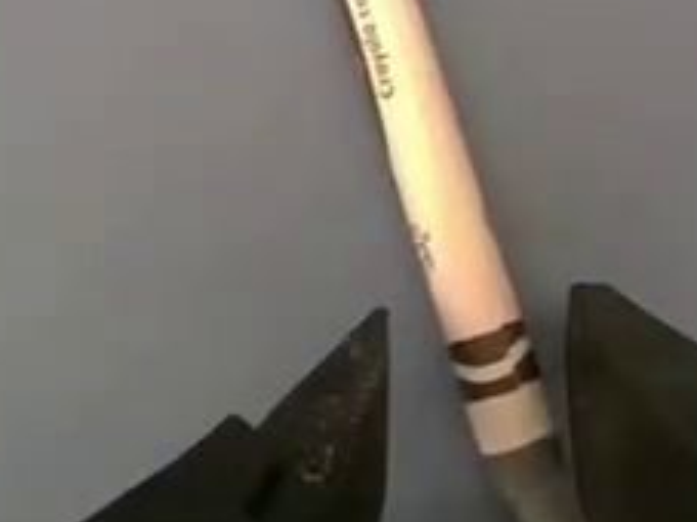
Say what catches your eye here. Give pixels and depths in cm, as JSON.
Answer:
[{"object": "white crayon", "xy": [412, 130], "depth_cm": 10.9}]

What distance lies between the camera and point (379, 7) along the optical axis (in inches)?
4.34

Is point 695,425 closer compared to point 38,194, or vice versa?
point 695,425

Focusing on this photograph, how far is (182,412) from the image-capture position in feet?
0.369

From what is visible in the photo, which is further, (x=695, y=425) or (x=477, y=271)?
(x=477, y=271)

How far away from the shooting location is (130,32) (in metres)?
0.118

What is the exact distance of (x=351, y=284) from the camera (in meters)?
0.113

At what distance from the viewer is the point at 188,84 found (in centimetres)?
11.7

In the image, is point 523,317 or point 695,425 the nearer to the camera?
point 695,425

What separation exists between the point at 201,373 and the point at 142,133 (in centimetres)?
2.9

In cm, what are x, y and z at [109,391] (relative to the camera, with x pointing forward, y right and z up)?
(11.3, -2.7, -1.4)

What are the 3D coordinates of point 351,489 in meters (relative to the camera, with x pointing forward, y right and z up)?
(0.072, 0.000, -0.016)

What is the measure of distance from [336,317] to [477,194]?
2.1cm

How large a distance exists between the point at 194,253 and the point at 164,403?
0.056 feet

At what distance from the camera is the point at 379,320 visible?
97 millimetres

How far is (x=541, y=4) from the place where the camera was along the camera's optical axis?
0.115 meters

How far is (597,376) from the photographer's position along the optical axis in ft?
0.300
